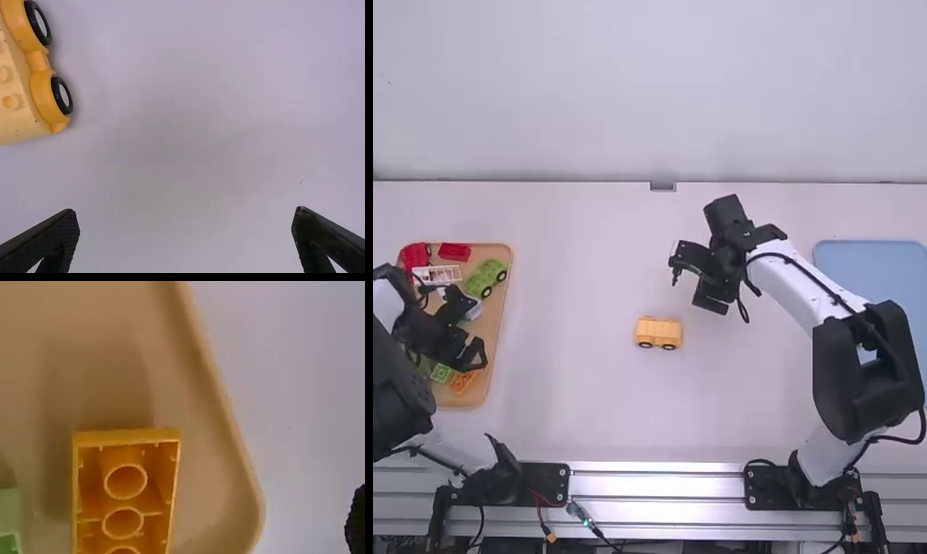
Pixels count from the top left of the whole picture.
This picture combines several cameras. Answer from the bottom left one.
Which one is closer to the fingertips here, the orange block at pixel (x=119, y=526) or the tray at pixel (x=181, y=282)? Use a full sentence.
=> Of the orange block at pixel (x=119, y=526) and the tray at pixel (x=181, y=282), the one with less distance to the fingertips is the orange block.
